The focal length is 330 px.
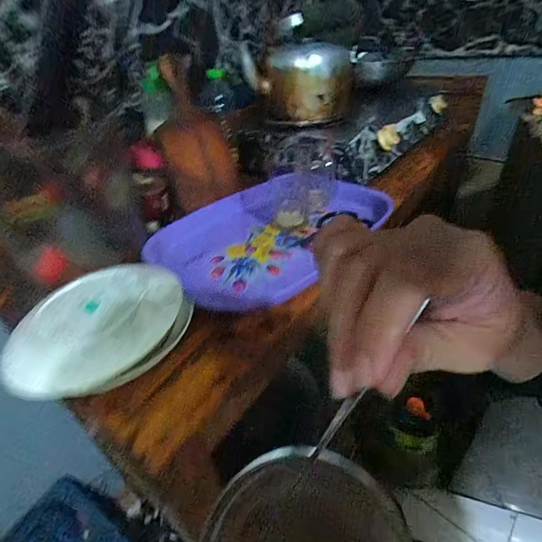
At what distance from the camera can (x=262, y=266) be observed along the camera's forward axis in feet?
1.700

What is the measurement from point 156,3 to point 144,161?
40.2 centimetres

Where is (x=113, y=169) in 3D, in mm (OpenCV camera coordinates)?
(-273, -176, 573)

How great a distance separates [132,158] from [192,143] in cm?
13.1

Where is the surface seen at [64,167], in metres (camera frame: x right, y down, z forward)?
(-0.338, -0.169, 0.540)

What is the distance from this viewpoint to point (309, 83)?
0.673 meters

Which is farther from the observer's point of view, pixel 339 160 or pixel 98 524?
pixel 98 524

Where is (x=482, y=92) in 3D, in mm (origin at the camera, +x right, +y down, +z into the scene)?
(713, -601, 1112)

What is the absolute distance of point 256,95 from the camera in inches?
29.50

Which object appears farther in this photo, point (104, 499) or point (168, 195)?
point (104, 499)

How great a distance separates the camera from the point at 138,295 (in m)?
0.371

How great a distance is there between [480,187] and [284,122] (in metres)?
0.800

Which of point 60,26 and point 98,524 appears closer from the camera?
point 60,26

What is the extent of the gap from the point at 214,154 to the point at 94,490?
2.830 ft

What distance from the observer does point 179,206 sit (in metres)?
0.640

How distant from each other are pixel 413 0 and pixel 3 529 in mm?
1973

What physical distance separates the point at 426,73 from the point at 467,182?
0.425 metres

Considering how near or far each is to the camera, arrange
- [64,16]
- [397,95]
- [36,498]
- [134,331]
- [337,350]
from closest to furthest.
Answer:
[337,350], [134,331], [64,16], [36,498], [397,95]

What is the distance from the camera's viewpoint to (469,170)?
1.094 metres

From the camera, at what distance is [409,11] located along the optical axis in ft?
4.275

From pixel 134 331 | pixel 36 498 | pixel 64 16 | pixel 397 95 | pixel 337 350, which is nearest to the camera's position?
pixel 337 350

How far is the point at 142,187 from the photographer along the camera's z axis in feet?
1.976

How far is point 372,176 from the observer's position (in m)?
0.712
